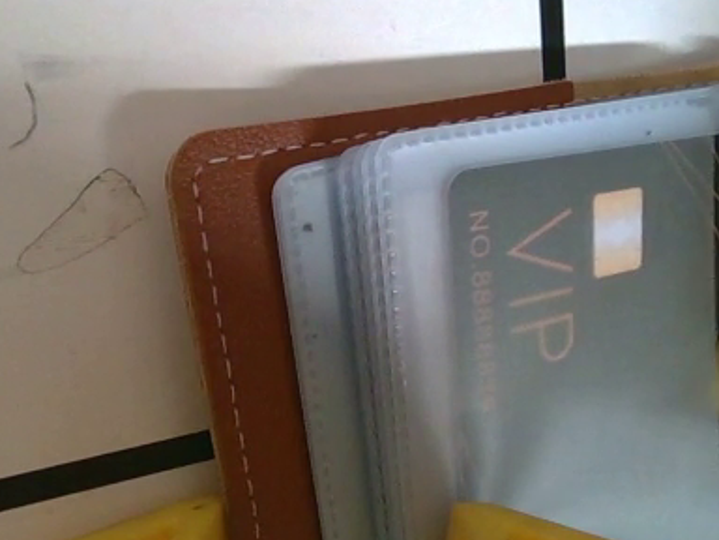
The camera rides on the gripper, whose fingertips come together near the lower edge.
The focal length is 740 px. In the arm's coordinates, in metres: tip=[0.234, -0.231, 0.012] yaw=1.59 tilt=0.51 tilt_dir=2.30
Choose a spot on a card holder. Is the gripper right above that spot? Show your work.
Card holder: at (236, 374)
Where the gripper would land: (340, 535)
Error right in the picture: about -0.015 m
Error up in the picture: about 0.022 m
Picture right, in the arm's axes = (cos(yaw), sin(yaw)) = (cos(1.59), sin(1.59)) = (-0.019, 1.000)
Picture up, in the arm's axes = (-sin(yaw), cos(yaw)) = (-1.000, -0.019)
Move = error right * picture right + error up * picture up = -0.015 * (-0.019, 1.000) + 0.022 * (-1.000, -0.019) = (-0.022, -0.015) m
Target = tip + move = (0.234, -0.231) + (-0.022, -0.015) = (0.212, -0.246) m
Distance to move = sqrt((-0.022)^2 + (-0.015)^2) = 0.027 m
Lined up (within 0.02 m)? 0.027 >= 0.02, so no
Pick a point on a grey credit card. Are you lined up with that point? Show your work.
Grey credit card: at (586, 336)
Where the gripper would land: (340, 535)
Error right in the picture: about 0.029 m
Error up in the picture: about 0.024 m
Picture right, in the arm's axes = (cos(yaw), sin(yaw)) = (cos(1.59), sin(1.59)) = (-0.019, 1.000)
Picture up, in the arm's axes = (-sin(yaw), cos(yaw)) = (-1.000, -0.019)
Move = error right * picture right + error up * picture up = 0.029 * (-0.019, 1.000) + 0.024 * (-1.000, -0.019) = (-0.025, 0.029) m
Target = tip + move = (0.234, -0.231) + (-0.025, 0.029) = (0.209, -0.202) m
Distance to move = sqrt((-0.025)^2 + 0.029^2) = 0.038 m
Lined up (within 0.02 m)? 0.038 >= 0.02, so no
